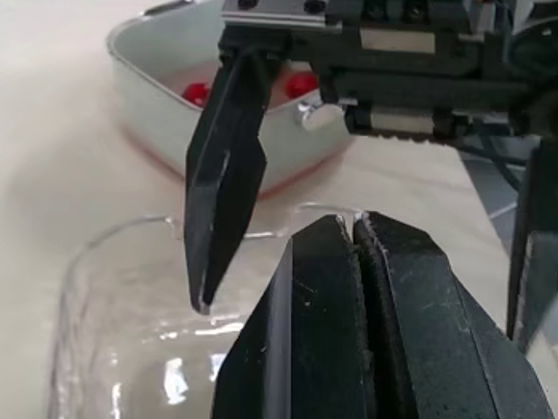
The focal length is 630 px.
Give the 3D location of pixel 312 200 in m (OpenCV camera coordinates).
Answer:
(0.022, -0.006, 0.412)

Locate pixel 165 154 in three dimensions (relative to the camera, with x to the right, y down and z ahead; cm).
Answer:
(-7.2, -3.5, 39.9)

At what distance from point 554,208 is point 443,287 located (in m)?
0.08

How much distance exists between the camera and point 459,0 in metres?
0.14

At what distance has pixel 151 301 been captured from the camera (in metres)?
0.33

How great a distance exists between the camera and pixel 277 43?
169 millimetres

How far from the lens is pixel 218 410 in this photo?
2.54 inches

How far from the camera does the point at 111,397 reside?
29.5cm

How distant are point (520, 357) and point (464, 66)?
107 millimetres

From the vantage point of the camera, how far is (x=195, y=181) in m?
0.17

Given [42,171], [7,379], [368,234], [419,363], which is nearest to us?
[419,363]

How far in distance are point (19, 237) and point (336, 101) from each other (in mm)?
255

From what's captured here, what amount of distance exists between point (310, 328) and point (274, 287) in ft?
0.03

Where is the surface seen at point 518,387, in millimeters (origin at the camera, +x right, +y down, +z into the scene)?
(24, 18, 63)

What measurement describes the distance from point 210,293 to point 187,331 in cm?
16.2

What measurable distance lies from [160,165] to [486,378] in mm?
379

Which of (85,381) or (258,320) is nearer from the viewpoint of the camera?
(258,320)

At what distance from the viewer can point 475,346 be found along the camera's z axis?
0.07 meters

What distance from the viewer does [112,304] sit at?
331mm

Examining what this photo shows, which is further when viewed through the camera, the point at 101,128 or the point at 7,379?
the point at 101,128

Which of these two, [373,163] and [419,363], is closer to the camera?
[419,363]

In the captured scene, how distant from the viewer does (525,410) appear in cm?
6.1

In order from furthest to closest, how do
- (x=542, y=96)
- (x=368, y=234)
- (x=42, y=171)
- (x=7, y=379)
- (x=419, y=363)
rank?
(x=42, y=171) > (x=7, y=379) > (x=542, y=96) > (x=368, y=234) > (x=419, y=363)
